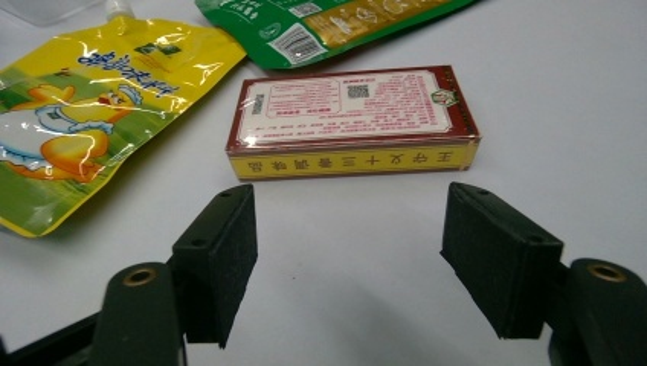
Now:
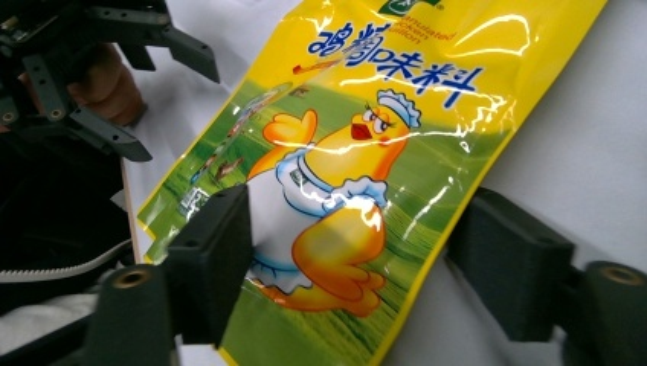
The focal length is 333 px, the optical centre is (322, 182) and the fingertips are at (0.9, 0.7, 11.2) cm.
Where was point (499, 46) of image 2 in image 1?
[189, 81]
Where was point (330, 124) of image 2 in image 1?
[83, 94]
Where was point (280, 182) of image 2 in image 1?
[37, 115]
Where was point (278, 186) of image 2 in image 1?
[35, 117]
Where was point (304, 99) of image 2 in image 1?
[67, 79]
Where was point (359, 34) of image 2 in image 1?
[119, 59]
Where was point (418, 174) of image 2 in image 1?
[136, 124]
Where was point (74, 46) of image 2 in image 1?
out of view
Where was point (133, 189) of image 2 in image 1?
out of view
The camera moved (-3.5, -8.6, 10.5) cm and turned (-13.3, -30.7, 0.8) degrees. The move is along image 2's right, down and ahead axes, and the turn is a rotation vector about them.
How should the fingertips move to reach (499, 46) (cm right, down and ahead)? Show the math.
Match in image 1: (189, 81)
Lens distortion: small
Without the rotation = (189, 81) rotated by (13.3, 30.7, -0.8) degrees = (369, -2)
Disparity in x = 369 - 499 = -130 px
Pixels from centre = 369 - 322 = 47 px
Depth = (focal length * move right - pixels from centre * move ahead) / disparity = (333 * (-3.5) - 47 * 10.5) / (-130) = (-1165.5 - 493.5) / (-130) = -1659 / (-130) = 12.8 cm
Right of the camera = (x - centre x) * depth / focal length = (499 - 322) * 12.8 / 333 = 6.8 cm
Down from the camera = (y - centre y) * depth / focal length = (46 - 182) * 12.8 / 333 = -5.2 cm
Offset = (right, down, depth) - fingertips = (6.8, -5.2, 12.8) - (0.9, 0.7, 11.2) = (5.9, -5.9, 1.6) cm
Would closing now pinch that exact spot? no
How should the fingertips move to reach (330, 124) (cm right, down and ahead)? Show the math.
Match in image 1: (83, 94)
Lens distortion: small
Without the rotation = (83, 94) rotated by (13.3, 30.7, -0.8) degrees = (283, 32)
Disparity in y = 32 - 124 = -92 px
Pixels from centre = 32 - 182 = -150 px
Depth = (focal length * move down - pixels from centre * move ahead) / disparity = (333 * (-8.6) - (-150) * 10.5) / (-92) = (-2863.8 - (-1575)) / (-92) = -1288.8 / (-92) = 14.0 cm
Right of the camera = (x - centre x) * depth / focal length = (330 - 322) * 14.0 / 333 = 0.3 cm
Down from the camera = (y - centre y) * depth / focal length = (124 - 182) * 14.0 / 333 = -2.4 cm
Offset = (right, down, depth) - fingertips = (0.3, -2.4, 14.0) - (0.9, 0.7, 11.2) = (-0.6, -3.1, 2.8) cm
Would closing now pinch that exact spot? no
